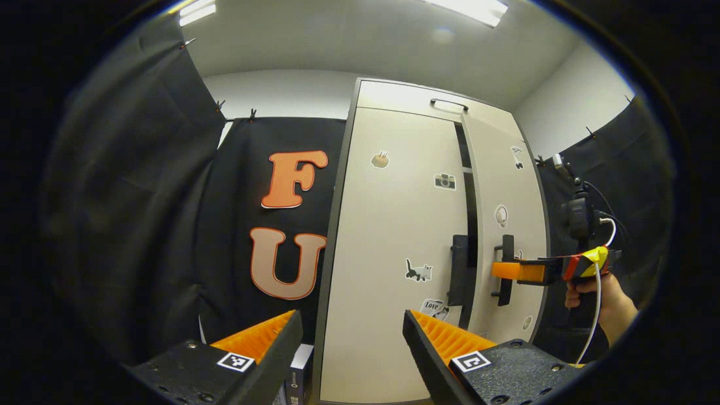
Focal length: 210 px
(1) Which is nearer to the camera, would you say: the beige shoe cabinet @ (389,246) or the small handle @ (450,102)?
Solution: the beige shoe cabinet
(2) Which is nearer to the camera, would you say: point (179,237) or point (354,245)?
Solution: point (354,245)
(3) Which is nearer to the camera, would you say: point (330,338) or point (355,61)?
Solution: point (330,338)
